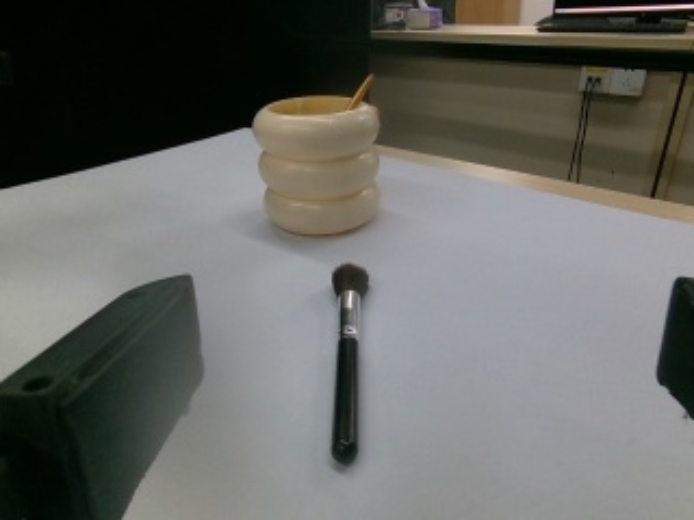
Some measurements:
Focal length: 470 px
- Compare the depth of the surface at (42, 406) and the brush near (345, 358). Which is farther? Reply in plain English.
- Between the surface at (42, 406) and the brush near (345, 358), the one lying at greater depth is the brush near (345, 358).
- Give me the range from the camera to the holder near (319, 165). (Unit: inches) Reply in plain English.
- The holder near (319, 165) has a depth from the camera of 14.4 in.
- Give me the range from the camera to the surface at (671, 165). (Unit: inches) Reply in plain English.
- The surface at (671, 165) lies at roughly 50.5 in from the camera.
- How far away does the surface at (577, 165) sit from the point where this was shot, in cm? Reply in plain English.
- Measured from the camera, the surface at (577, 165) is 144.0 cm away.
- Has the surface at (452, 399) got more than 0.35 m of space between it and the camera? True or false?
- False.
